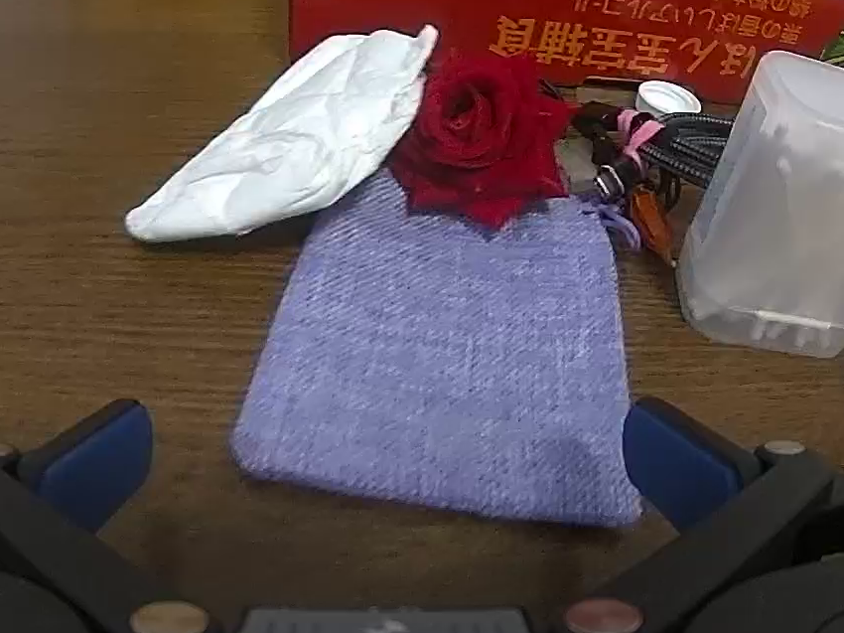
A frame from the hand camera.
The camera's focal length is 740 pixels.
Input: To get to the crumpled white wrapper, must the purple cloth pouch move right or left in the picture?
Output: left
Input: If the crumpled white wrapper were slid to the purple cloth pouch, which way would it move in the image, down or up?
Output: down
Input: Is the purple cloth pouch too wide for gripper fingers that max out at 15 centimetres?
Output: no
